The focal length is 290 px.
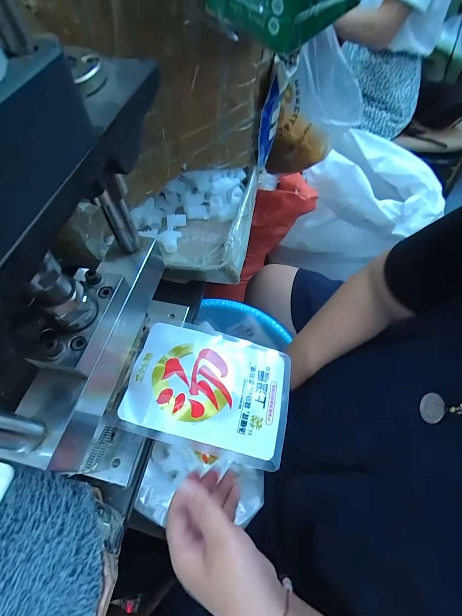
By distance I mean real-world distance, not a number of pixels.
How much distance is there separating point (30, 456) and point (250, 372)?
20.8 cm

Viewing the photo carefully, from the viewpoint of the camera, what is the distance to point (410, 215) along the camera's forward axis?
2.832 ft

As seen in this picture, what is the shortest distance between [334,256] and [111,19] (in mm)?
935

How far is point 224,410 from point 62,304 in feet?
0.613

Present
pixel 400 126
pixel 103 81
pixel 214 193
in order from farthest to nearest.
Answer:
pixel 400 126
pixel 214 193
pixel 103 81

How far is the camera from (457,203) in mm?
1525

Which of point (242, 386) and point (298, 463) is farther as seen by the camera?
point (298, 463)

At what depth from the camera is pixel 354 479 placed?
14.37 inches

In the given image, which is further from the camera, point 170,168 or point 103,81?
point 170,168

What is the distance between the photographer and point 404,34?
2.368 ft

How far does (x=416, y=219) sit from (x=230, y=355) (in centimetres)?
82.8

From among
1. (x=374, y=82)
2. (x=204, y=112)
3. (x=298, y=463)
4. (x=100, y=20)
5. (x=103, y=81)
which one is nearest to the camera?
(x=103, y=81)

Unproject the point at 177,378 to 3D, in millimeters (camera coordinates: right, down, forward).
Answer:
(-56, 74, 308)

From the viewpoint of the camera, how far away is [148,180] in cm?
38.1

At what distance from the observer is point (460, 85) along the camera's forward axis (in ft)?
3.147

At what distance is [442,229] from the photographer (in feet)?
1.107

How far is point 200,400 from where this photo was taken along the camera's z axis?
304 mm

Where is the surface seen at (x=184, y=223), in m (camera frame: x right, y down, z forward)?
(-0.074, -0.134, 0.468)

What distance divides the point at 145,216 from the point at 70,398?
1.040ft

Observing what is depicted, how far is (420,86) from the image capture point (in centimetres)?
89.2

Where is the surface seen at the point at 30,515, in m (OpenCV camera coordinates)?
(-0.196, 0.202, 0.288)

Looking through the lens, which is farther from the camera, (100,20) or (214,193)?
(214,193)

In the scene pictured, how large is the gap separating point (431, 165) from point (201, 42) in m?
0.947
